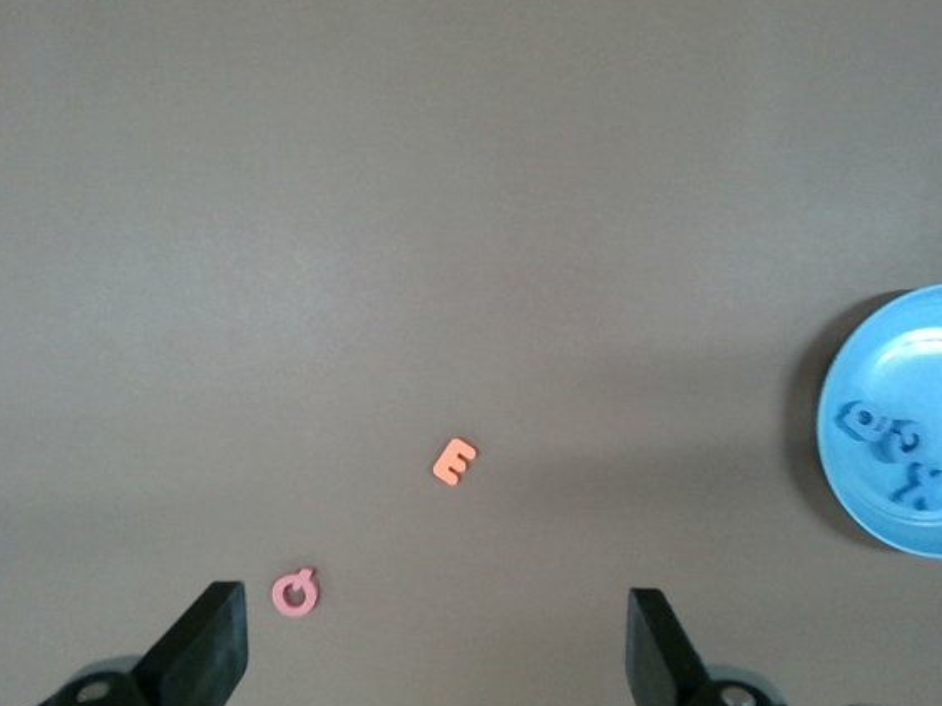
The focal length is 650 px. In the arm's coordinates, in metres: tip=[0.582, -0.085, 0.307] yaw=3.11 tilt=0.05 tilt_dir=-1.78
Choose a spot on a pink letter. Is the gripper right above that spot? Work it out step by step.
Pink letter: at (295, 593)
Spot straight below the gripper: (462, 442)
Offset right in the picture ≈ -0.129 m
Offset up in the picture ≈ -0.112 m
Picture right, in the arm's axes = (cos(yaw), sin(yaw)) = (cos(3.11), sin(3.11)) = (-1.000, 0.032)
Picture up, in the arm's axes = (-sin(yaw), cos(yaw)) = (-0.032, -1.000)
Move = offset right * picture right + offset up * picture up = -0.129 * (-1.000, 0.032) + (-0.112) * (-0.032, -1.000) = (0.133, 0.108) m
New position = tip + move = (0.582, -0.085) + (0.133, 0.108) = (0.715, 0.023) m
Distance to move = sqrt(0.133^2 + 0.108^2) = 0.171 m
Lined up (within 0.02 m)? 0.171 >= 0.02, so no
